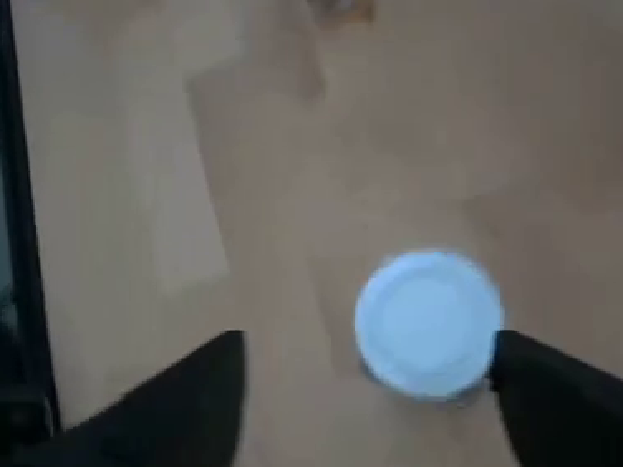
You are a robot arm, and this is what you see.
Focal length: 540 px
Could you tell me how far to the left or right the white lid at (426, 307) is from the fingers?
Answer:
2.2 centimetres right
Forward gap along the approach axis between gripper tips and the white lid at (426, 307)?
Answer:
~5.3 centimetres
